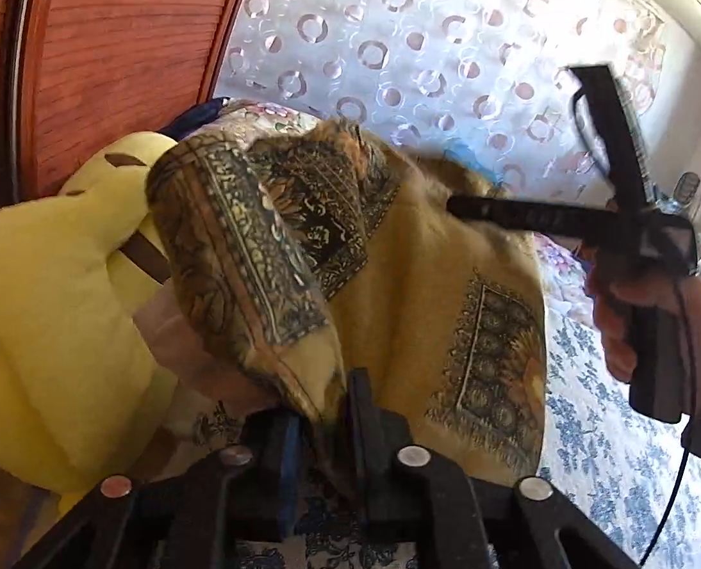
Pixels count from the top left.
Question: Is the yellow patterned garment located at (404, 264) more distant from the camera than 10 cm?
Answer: yes

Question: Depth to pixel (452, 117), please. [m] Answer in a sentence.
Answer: Pixel (452, 117) has a depth from the camera of 1.761 m.

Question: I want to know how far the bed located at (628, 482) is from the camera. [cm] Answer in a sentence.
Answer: From where the picture was taken, the bed located at (628, 482) is about 20.1 cm away.

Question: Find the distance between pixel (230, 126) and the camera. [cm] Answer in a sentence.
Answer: From the lens, pixel (230, 126) is about 93.1 cm away.

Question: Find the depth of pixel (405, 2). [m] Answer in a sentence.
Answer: The depth of pixel (405, 2) is 1.455 m.

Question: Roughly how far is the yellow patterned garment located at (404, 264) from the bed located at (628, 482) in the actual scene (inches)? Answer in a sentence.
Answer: In the real scene, the yellow patterned garment located at (404, 264) and the bed located at (628, 482) are separated by 9.0 in, point to point.

